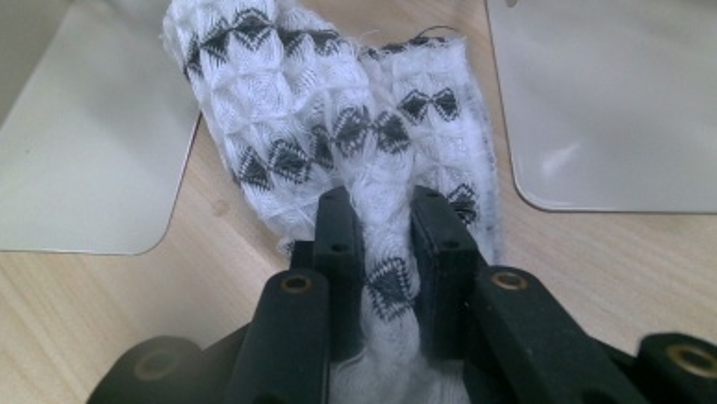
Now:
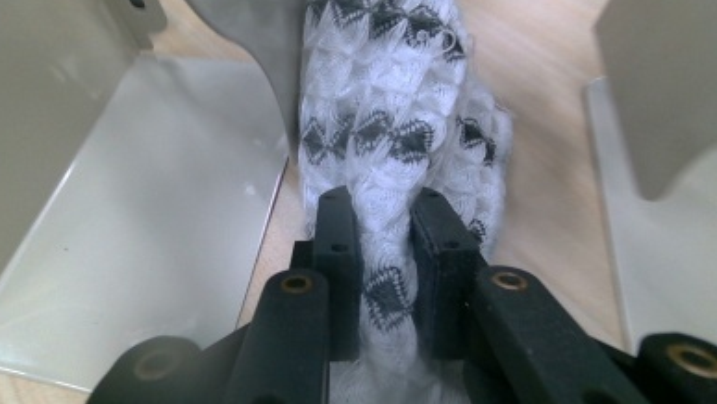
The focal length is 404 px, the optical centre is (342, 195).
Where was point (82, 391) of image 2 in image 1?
[53, 251]
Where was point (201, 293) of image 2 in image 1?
[149, 163]
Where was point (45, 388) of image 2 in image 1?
[20, 254]
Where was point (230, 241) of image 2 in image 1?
[172, 121]
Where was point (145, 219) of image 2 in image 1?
[96, 117]
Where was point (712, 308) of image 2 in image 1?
[590, 103]
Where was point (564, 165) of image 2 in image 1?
[463, 18]
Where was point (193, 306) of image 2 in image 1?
[143, 174]
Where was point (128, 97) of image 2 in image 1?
[72, 28]
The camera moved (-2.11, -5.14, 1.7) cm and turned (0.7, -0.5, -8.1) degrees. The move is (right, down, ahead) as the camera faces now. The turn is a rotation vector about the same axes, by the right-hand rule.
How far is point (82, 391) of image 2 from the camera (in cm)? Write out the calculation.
In image 1: (53, 251)
Lens distortion: small
Without the rotation = (53, 251) rotated by (-0.7, 0.5, 8.1) degrees = (53, 215)
Disparity in y = 215 - 391 = -176 px
Pixels from centre = 215 - 195 = 20 px
Depth = (focal length * move down - pixels from centre * move ahead) / disparity = (404 * (-5.14) - 20 * 1.7) / (-176) = (-2076.56 - 34) / (-176) = -2110.56 / (-176) = 12.0 cm
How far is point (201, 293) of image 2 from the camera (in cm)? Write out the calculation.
In image 1: (149, 163)
Lens distortion: small
Without the rotation = (149, 163) rotated by (-0.7, 0.5, 8.1) degrees = (160, 142)
Disparity in y = 142 - 293 = -151 px
Pixels from centre = 142 - 195 = -53 px
Depth = (focal length * move down - pixels from centre * move ahead) / disparity = (404 * (-5.14) - (-53) * 1.7) / (-151) = (-2076.56 - (-90.1)) / (-151) = -1986.46 / (-151) = 13.2 cm
